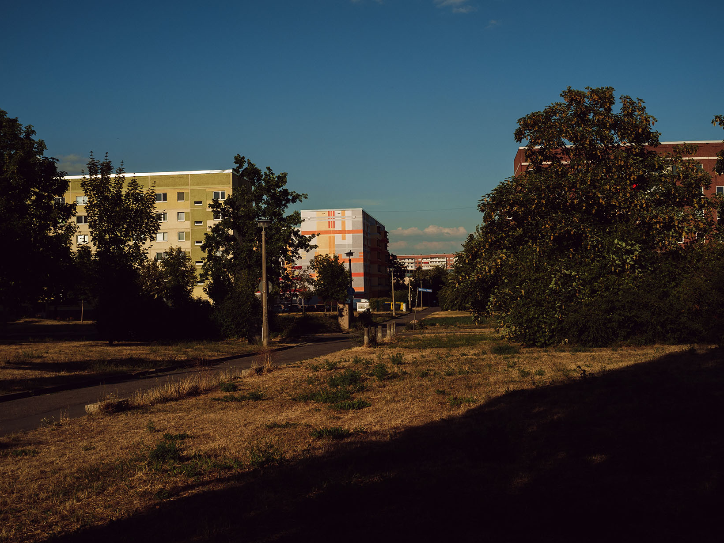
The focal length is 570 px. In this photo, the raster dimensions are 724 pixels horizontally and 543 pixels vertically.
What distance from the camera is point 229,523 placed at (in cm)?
487

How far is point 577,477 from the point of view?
5817 millimetres

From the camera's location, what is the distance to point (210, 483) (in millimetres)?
6233

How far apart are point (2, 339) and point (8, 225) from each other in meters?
8.76

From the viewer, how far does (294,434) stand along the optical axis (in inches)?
337

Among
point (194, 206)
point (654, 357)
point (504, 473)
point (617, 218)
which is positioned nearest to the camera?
point (504, 473)

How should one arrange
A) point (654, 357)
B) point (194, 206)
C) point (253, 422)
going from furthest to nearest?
point (194, 206) > point (654, 357) > point (253, 422)

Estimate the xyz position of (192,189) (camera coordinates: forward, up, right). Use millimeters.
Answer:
(73425, 10604, -22070)

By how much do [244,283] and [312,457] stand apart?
25986 millimetres

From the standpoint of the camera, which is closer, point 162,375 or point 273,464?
point 273,464

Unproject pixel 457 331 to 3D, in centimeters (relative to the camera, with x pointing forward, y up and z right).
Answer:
(3716, -391, 620)

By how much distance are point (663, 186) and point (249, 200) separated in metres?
21.8

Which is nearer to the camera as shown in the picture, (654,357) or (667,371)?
(667,371)

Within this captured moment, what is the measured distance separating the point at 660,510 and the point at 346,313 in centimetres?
4190

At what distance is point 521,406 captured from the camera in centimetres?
991

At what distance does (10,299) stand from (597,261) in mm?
26805

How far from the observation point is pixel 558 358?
17.1 metres

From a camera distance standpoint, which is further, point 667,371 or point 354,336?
point 354,336

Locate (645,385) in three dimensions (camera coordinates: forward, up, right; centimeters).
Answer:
(1089, -216, 533)

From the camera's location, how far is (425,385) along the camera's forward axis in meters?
13.0

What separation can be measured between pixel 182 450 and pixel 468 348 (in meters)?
16.6

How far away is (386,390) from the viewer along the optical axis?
498 inches

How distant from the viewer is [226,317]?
3163cm
